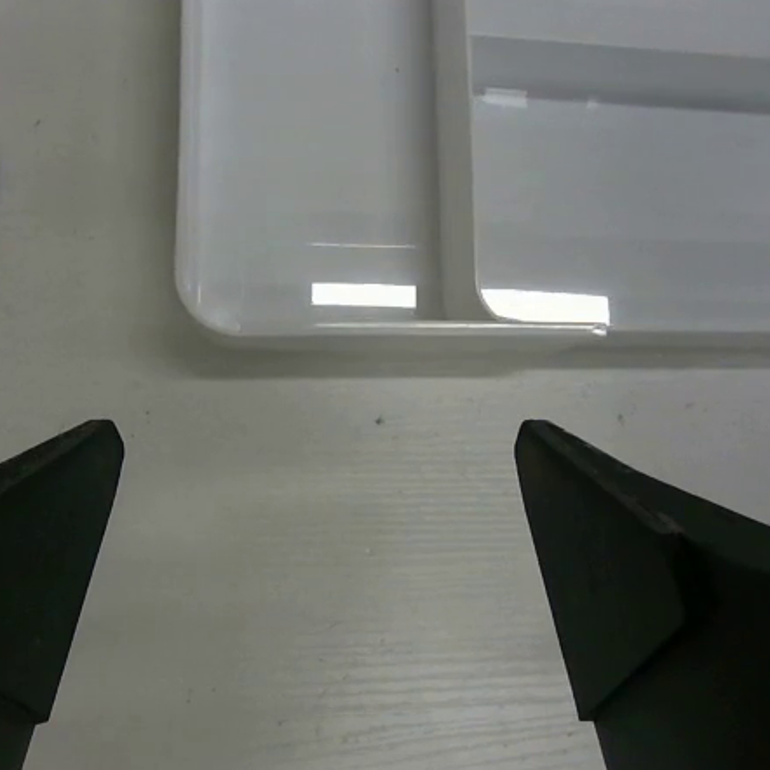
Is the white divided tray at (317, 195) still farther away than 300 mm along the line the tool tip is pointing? no
